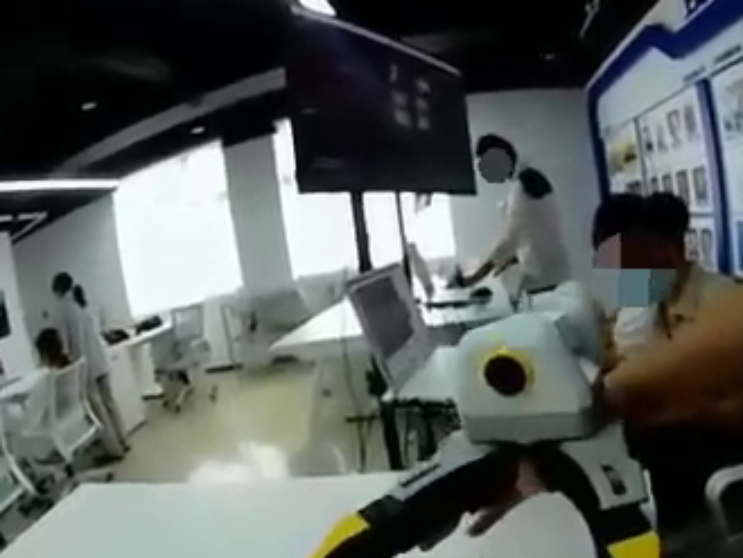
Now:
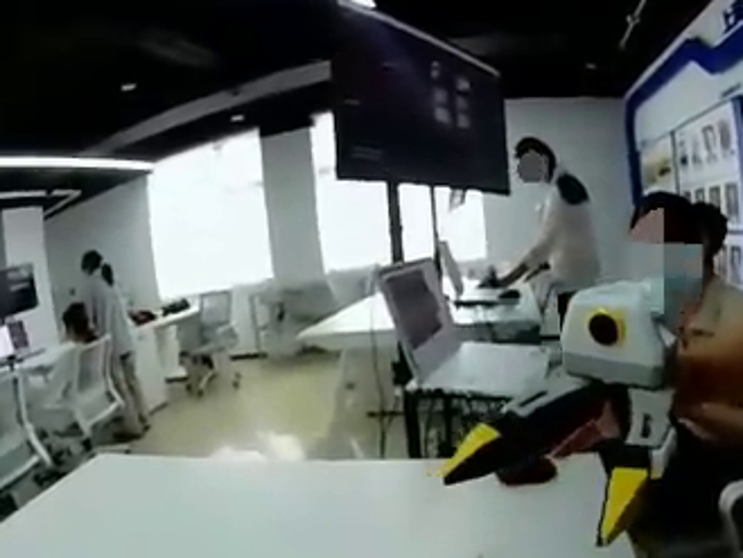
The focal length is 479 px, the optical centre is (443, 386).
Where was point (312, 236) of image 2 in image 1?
[280, 243]
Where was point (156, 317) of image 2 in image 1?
[129, 335]
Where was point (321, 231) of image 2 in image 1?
[289, 238]
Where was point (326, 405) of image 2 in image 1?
[304, 413]
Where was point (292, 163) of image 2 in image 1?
[256, 172]
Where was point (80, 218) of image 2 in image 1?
[47, 240]
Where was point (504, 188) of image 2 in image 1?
[469, 187]
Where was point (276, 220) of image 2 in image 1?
[243, 230]
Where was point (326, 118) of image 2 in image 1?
[287, 126]
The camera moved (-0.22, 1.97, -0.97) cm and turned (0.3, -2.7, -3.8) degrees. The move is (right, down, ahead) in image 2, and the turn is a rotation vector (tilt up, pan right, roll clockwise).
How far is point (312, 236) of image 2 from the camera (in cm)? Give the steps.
Match in image 1: (280, 243)
Lens distortion: too large to triangulate
Estimated depth ≈ 486.3 cm
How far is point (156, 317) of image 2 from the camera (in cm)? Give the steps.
Match in image 1: (129, 335)
Lens distortion: too large to triangulate
Estimated depth ≈ 419.8 cm
